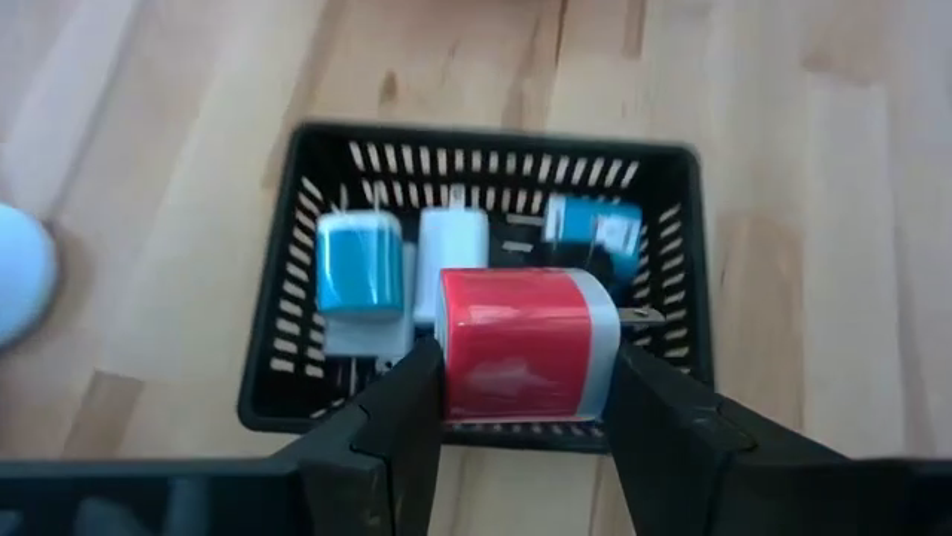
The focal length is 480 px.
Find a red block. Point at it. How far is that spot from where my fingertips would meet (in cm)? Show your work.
Where the fingertips would meet: pixel (525, 356), depth ≈ 11.0 cm
Red block: pixel (524, 346), depth ≈ 9.2 cm
Forward = object depth - fingertip depth = 9.2 - 11.0 = -1.8 cm
Right of the fingertips ≈ -0.2 cm
Down from the fingertips ≈ -0.5 cm
Straight-line distance = √(forward² + right² + down²) = √((-1.8)² + (-0.2)² + (-0.5)²) = 1.9 cm
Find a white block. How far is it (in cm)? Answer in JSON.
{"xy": [451, 244], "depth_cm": 18.3}
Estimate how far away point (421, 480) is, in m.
0.075
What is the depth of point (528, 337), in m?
0.092
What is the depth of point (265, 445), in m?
0.202
